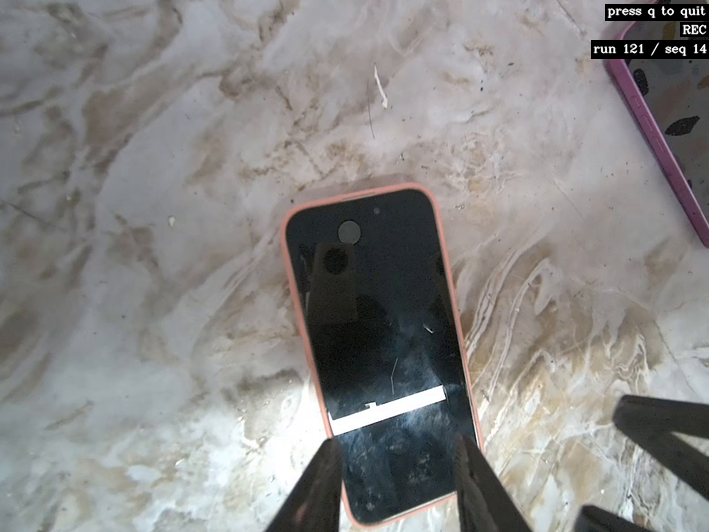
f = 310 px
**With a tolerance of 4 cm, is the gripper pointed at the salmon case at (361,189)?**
Nope.

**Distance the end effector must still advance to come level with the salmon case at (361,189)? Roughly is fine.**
Around 9 cm.

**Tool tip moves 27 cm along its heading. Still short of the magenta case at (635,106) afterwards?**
Nope.

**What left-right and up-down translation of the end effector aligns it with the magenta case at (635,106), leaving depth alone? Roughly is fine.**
Right by 14 cm / up by 9 cm.

